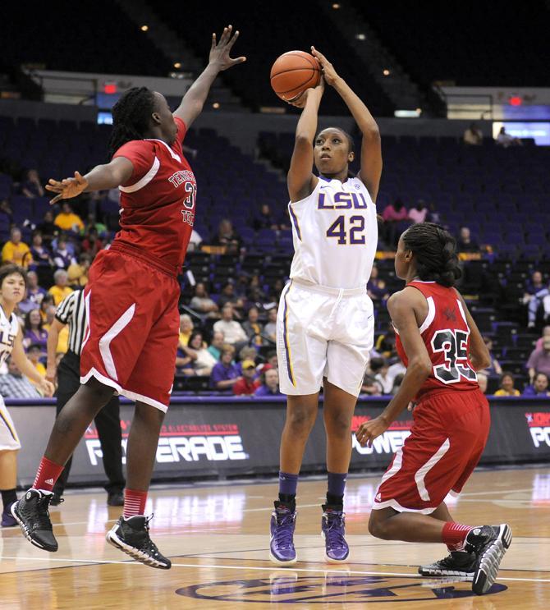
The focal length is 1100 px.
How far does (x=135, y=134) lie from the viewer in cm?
520

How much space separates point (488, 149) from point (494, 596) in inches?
911

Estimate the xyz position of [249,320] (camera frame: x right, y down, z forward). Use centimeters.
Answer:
(-37, 23, 1616)

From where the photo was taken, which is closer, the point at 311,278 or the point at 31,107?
the point at 311,278

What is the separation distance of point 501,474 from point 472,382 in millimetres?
7250

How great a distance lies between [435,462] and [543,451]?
375 inches

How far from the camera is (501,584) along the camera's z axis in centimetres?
467

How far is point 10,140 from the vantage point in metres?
21.4

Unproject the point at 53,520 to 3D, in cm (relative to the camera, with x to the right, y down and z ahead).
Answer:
(-154, 151, 766)

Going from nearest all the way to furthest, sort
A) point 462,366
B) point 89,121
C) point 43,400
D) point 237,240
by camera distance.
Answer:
point 462,366
point 43,400
point 237,240
point 89,121

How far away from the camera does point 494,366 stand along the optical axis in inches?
672

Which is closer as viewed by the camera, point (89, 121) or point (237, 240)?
point (237, 240)

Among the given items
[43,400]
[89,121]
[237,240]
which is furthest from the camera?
[89,121]

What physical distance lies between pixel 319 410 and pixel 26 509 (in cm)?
724

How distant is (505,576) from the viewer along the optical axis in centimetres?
490

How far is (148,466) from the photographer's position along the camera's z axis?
5.04 m

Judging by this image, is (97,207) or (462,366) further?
(97,207)

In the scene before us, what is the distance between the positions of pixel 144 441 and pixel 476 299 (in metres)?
16.3

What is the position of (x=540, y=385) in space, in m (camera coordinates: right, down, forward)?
(3.70, 1.12, 15.29)

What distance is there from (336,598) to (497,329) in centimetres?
1551

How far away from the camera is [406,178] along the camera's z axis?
24.7 m

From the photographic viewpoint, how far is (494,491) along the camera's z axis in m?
9.86

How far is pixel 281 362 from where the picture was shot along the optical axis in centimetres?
577
